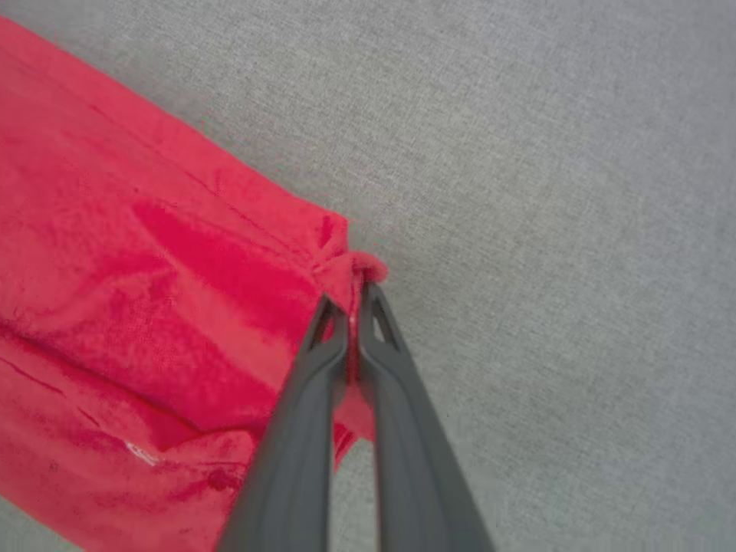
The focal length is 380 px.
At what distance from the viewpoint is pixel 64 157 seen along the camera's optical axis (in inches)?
6.63

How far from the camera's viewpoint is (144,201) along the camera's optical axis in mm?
168

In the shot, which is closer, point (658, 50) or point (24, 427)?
point (24, 427)

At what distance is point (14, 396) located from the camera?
0.159 metres

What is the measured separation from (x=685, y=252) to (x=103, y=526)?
1.023 feet

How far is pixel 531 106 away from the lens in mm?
191

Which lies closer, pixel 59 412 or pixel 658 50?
pixel 59 412

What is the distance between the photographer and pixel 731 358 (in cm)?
19.0

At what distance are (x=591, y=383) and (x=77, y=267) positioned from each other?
250 mm

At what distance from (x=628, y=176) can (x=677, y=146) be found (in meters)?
0.036

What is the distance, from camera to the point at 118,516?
0.164 meters

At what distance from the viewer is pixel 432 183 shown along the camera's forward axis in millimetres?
181

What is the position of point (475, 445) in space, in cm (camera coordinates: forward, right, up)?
(17.6, 5.0, -7.8)

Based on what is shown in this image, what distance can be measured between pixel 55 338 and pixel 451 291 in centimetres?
18.7

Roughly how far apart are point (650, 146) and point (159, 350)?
26.3cm

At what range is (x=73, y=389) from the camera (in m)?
0.160

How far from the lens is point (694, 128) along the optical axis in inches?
7.88

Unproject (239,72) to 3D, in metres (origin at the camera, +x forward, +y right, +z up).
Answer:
(0.179, -0.064, 0.101)

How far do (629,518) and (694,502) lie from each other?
3.5cm

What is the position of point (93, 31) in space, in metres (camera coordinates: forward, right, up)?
(0.178, -0.141, 0.126)
